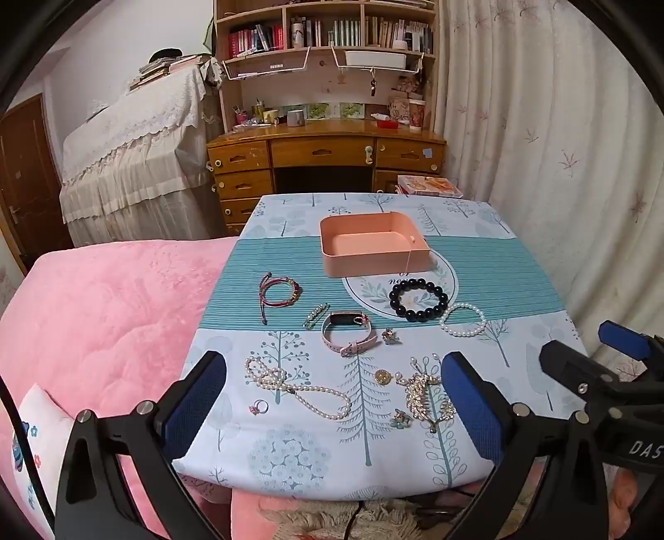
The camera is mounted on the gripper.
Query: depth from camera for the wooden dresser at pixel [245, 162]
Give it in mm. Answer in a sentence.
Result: The wooden dresser at pixel [245, 162] is at a depth of 1120mm.
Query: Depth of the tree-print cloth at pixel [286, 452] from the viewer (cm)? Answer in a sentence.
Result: The tree-print cloth at pixel [286, 452] is at a depth of 22.9cm.
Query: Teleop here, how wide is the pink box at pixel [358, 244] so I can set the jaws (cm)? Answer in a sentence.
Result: To fit around the pink box at pixel [358, 244], the fingers should spread 18.7cm.
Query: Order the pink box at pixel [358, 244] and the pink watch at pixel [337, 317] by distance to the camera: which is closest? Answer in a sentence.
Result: The nearer to the camera, of the pink box at pixel [358, 244] and the pink watch at pixel [337, 317], is the pink watch.
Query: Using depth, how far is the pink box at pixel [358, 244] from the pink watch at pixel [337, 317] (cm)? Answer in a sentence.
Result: The distance separating the pink box at pixel [358, 244] and the pink watch at pixel [337, 317] is roughly 18.9cm.
